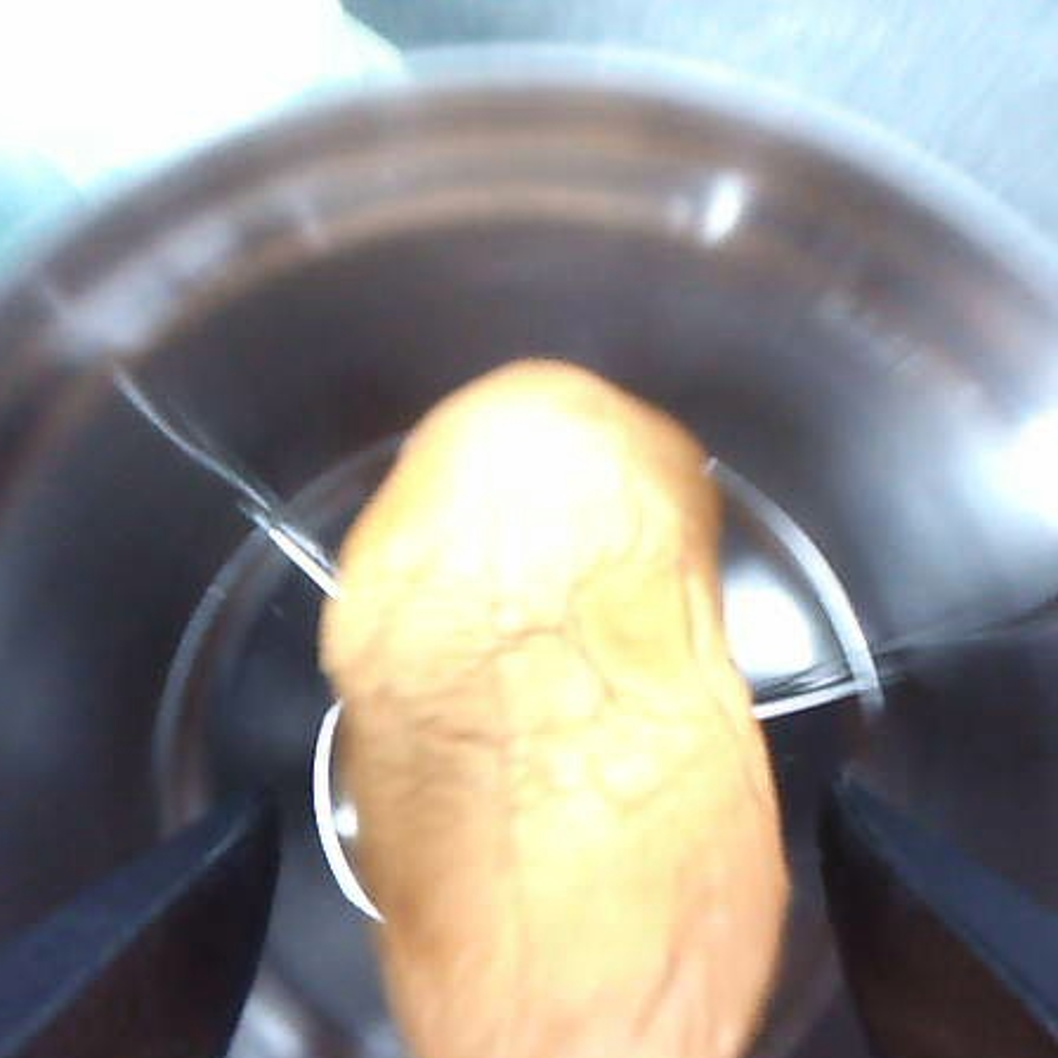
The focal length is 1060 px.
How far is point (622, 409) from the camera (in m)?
0.120
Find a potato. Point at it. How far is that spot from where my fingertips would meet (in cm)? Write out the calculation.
Where the fingertips would meet: at (556, 816), depth ≈ 12.3 cm
Potato: at (565, 858), depth ≈ 10.8 cm
Forward = object depth − fingertip depth = 10.8 − 12.3 = -1.5 cm
Right of the fingertips ≈ 0.1 cm
Down from the fingertips ≈ 0.1 cm
Total distance = √(forward² + right² + down²) = √((-1.5)² + 0.1² + 0.1²) = 1.5 cm
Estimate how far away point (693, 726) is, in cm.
11.1
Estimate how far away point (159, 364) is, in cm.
12.3
